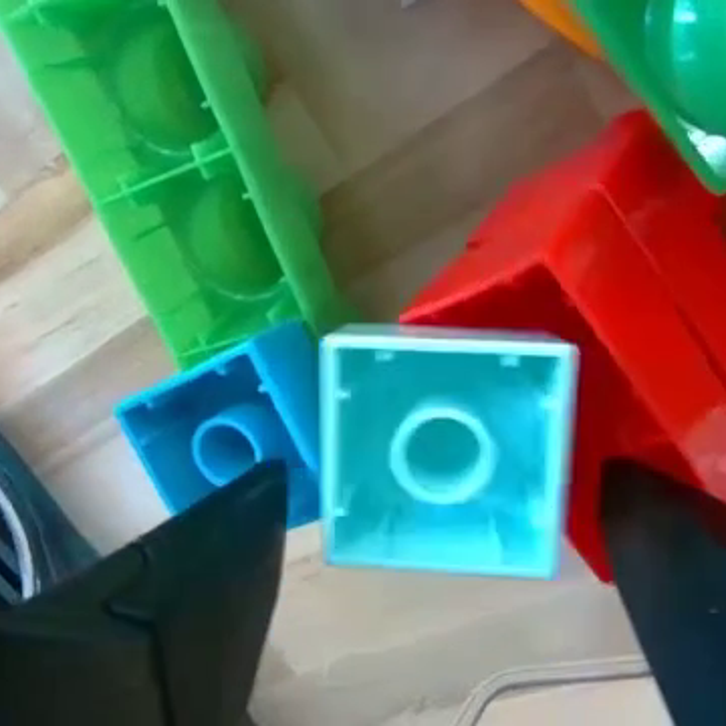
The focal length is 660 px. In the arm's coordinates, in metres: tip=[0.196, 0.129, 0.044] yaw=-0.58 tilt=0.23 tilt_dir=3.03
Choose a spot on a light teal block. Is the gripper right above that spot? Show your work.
Light teal block: pixel (442, 454)
Where the gripper would land: (449, 483)
Gap right in the image ≈ 0.000 m
Gap up in the image ≈ 0.016 m
Image right, in the arm's axes = (cos(yaw), sin(yaw)) = (cos(-0.58), sin(-0.58)) = (0.836, -0.548)
Image up, in the arm's axes = (-sin(yaw), cos(yaw)) = (0.548, 0.836)
Move = gap right · image right + gap up · image up = 0.000 · (0.836, -0.548) + 0.016 · (0.548, 0.836) = (0.009, 0.013) m
New position = tip + move = (0.196, 0.129) + (0.009, 0.013) = (0.205, 0.142) m
Distance to move = √(0.009² + 0.013²) = 0.016 m
Lined up (within 0.02 m)? 0.016 < 0.02, so yes
